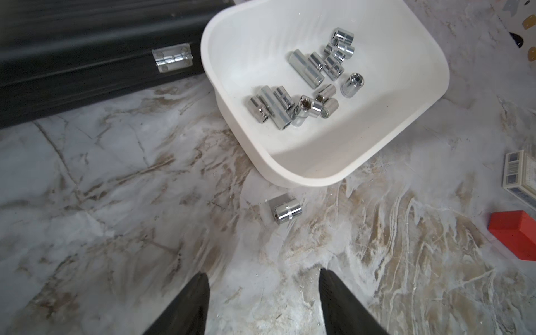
Query: If the camera rolled a half turn around its lens axis, which side of the image would the chrome socket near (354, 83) be on, right or left?
Result: left
Query: Hooking the chrome socket and towing it leftward across the picture would take it which way, toward the centre or away from the centre?
Result: toward the centre
Query: Pushing the black case near (77, 57) rightward: does that bring it nearer the image centre?
Result: yes
Query: For someone standing behind the camera and looking the same way, is the black case near (77, 57) to their right or left?
Result: left
